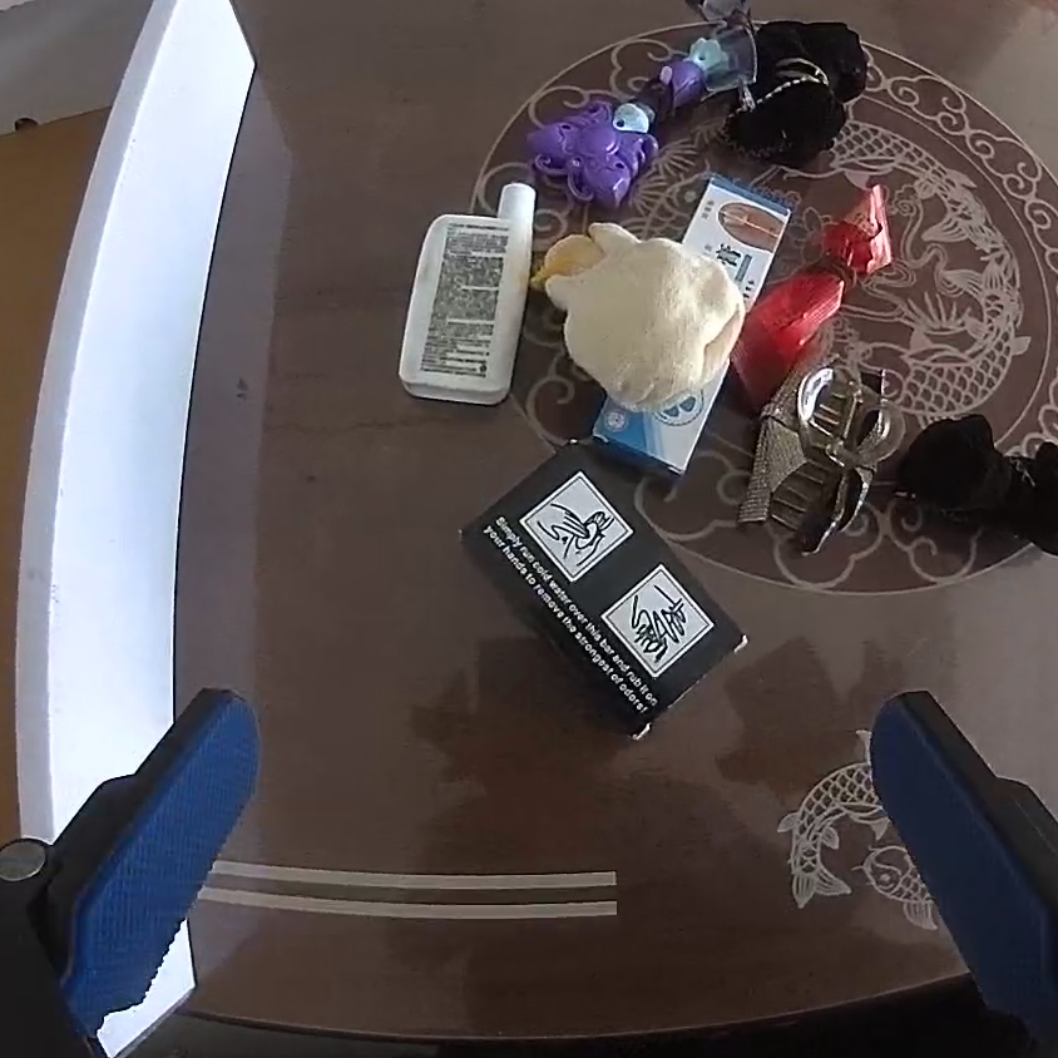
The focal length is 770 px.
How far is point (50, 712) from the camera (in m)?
0.20
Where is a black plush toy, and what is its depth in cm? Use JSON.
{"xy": [810, 68], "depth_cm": 34.7}
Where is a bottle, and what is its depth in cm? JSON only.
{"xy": [461, 334], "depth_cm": 32.5}
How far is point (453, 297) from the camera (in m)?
0.33
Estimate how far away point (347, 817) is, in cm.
29.3
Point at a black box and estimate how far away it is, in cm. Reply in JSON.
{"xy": [573, 554], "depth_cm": 28.6}
